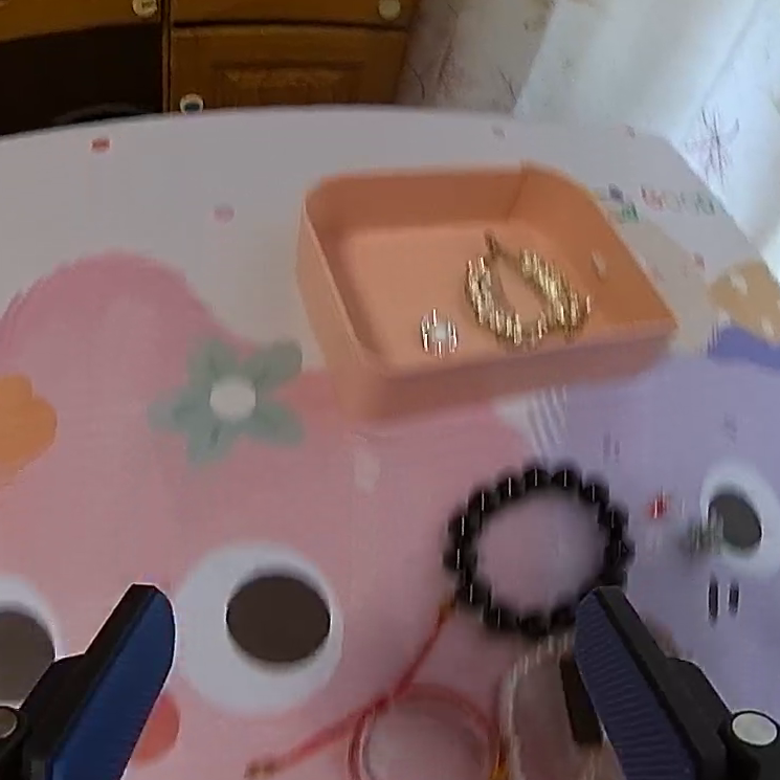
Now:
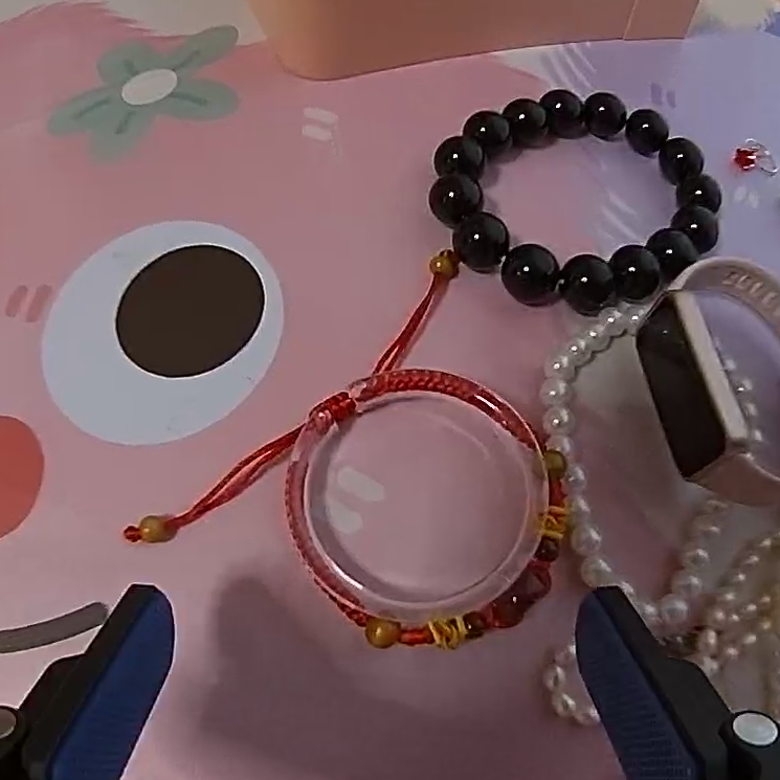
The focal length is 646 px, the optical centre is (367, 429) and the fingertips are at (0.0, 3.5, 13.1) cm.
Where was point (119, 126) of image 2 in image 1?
[211, 437]
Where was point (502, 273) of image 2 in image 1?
[483, 616]
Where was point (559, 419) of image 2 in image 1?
[508, 713]
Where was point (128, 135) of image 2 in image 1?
[218, 448]
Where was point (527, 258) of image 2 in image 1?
[501, 615]
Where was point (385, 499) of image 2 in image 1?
[404, 757]
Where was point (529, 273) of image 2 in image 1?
[501, 624]
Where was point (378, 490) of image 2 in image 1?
[400, 751]
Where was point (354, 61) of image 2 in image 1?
[394, 413]
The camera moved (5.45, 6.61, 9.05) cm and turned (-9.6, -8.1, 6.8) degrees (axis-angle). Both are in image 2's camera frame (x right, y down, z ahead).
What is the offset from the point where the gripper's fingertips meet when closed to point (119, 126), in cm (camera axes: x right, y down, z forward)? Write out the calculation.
Match in image 1: (211, 437)
Lens distortion: too large to triangulate
Depth by eye ≈ 19.3 cm
Right of the camera ≈ -8.5 cm
Down from the camera ≈ -10.5 cm
From the fingertips = (right, down, depth) - fingertips = (-8.5, -10.5, 19.3) - (0.0, 3.5, 13.1) = (-8.5, -14.0, 6.2) cm
Between the fingers? no
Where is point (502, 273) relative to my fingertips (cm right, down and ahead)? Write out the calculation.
Match in image 1: (483, 616)
Lens distortion: too large to triangulate
Depth by eye ≈ 16.0 cm
Right of the camera ≈ 3.5 cm
Down from the camera ≈ -4.0 cm
From the fingertips = (right, down, depth) - fingertips = (3.5, -4.0, 16.0) - (0.0, 3.5, 13.1) = (3.5, -7.5, 2.9) cm
Between the fingers? no
